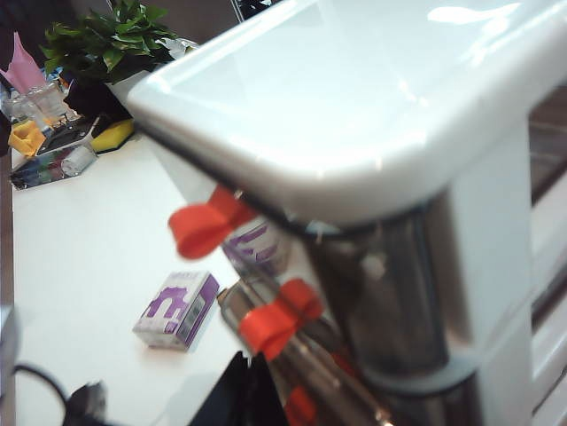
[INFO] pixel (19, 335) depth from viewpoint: 493 millimetres
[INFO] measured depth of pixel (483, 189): 72 millimetres
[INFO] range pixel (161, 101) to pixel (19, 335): 508 millimetres
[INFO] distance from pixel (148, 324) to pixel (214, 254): 124 millimetres
